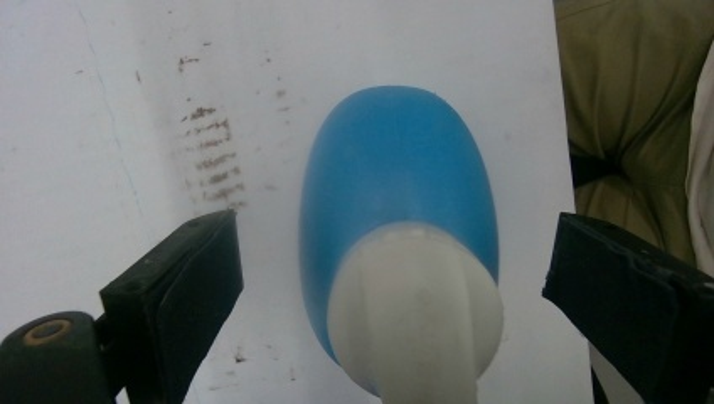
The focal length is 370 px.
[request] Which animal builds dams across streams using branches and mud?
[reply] Beavers build dams across streams using branches and mud.
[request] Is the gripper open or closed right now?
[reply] The gripper is open, with a wide gap between its jaws.
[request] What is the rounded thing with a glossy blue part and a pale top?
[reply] Possibly a plastic bottle
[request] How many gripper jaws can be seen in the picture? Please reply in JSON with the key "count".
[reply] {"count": 2}
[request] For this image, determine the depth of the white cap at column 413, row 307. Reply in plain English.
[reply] Measured from the camera, the white cap at column 413, row 307 is 59mm away.
